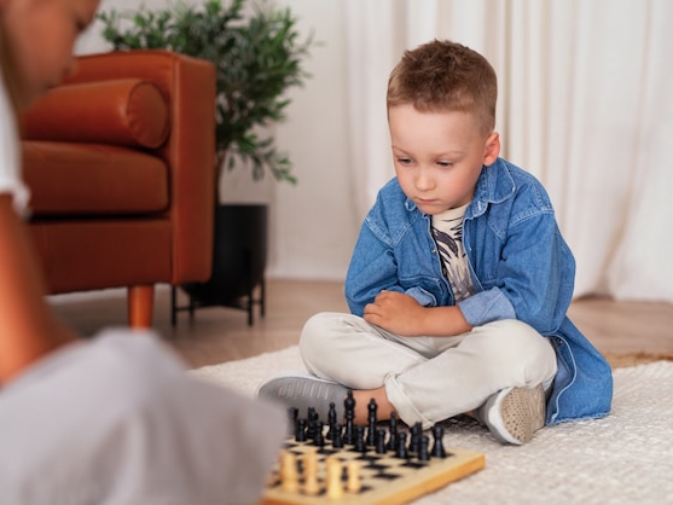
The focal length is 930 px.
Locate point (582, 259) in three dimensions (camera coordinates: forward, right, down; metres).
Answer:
(3.43, 0.91, 0.02)

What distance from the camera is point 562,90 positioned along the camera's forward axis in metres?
3.40

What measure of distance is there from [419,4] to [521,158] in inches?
29.2

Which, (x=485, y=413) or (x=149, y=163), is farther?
(x=149, y=163)

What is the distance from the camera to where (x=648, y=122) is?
10.9ft

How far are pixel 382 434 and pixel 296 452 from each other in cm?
12

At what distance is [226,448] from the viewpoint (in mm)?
681

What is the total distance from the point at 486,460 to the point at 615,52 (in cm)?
242

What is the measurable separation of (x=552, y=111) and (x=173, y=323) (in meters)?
1.60

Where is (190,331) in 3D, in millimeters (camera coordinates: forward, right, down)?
(2635, -414, 224)

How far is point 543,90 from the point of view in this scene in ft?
11.3

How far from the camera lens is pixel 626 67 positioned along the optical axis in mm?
3322

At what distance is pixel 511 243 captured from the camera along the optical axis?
148 centimetres

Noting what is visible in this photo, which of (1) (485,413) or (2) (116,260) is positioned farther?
(2) (116,260)

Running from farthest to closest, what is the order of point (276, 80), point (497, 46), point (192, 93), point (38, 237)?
point (497, 46) → point (276, 80) → point (192, 93) → point (38, 237)

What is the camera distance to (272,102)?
3.00 metres

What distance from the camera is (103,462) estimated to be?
0.63 metres

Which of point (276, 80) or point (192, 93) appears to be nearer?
point (192, 93)

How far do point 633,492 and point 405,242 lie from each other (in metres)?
0.60

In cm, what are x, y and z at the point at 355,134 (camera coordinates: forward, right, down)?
(407, 8, -52)

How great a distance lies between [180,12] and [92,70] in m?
0.50

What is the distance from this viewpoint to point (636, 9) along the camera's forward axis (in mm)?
3267

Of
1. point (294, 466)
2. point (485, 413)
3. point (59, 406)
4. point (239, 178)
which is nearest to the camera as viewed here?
point (59, 406)
